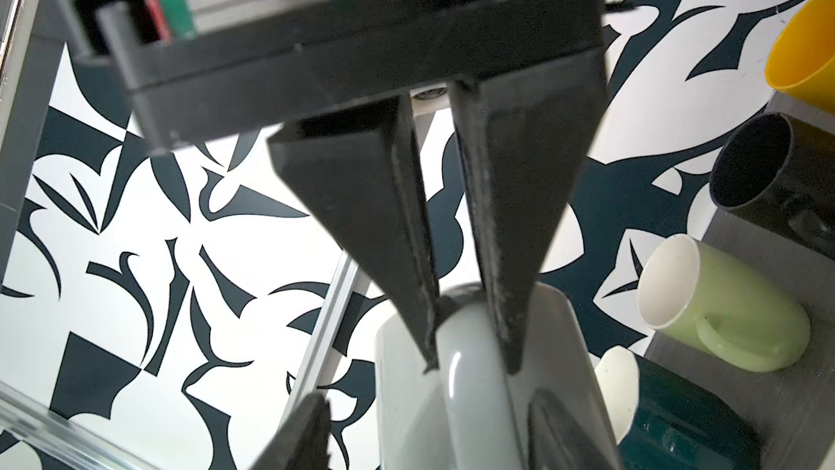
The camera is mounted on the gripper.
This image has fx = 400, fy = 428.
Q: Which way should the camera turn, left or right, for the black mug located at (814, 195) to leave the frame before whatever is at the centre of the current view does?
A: Left
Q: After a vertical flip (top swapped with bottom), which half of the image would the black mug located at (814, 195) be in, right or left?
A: Right
